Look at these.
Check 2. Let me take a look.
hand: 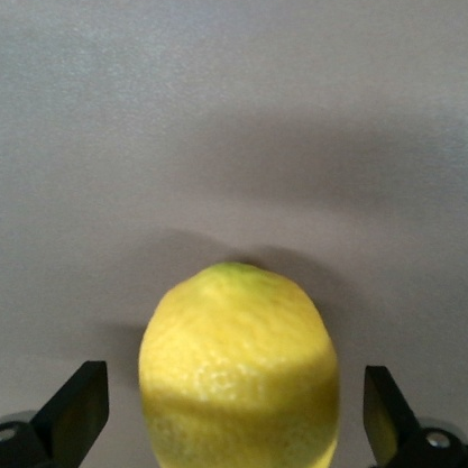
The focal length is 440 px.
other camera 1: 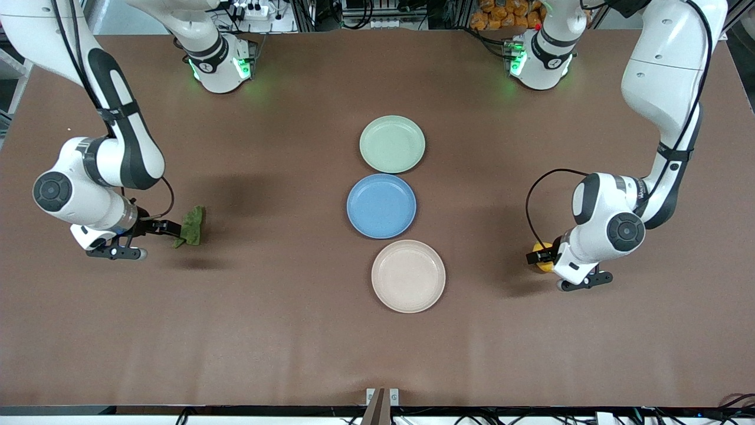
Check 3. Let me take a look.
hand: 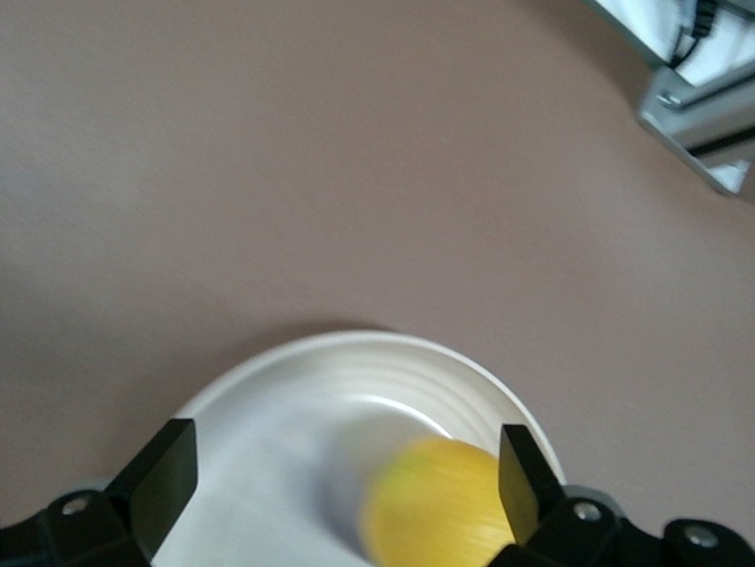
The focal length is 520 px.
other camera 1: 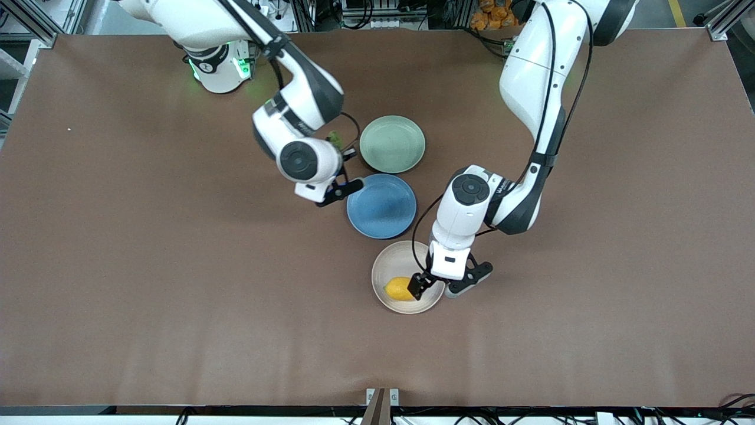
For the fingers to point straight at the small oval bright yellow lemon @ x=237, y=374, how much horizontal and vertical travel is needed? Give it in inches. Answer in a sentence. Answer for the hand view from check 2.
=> 0.1 inches to the right and 1.1 inches up should do it.
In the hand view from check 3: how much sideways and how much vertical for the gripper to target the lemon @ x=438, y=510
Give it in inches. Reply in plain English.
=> Needs 1.2 inches to the right and 1.1 inches down to point at the lemon @ x=438, y=510.
